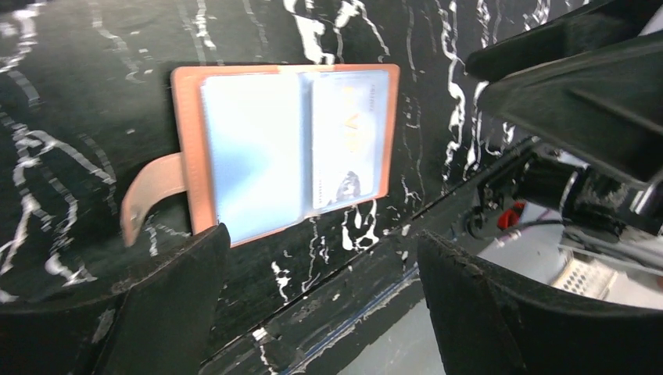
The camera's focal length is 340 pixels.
(1) Is my end effector aligned on the pale credit card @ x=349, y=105 inside 0.9 cm? (yes/no)
Solution: no
(2) Can you confirm the jaws are lined up with the card holder @ x=286, y=126 to within 4 cm? (yes/no)
Solution: yes
(3) how far ahead along the gripper direction is the card holder @ x=286, y=126
Answer in cm. Roughly is fine.
Solution: 8 cm
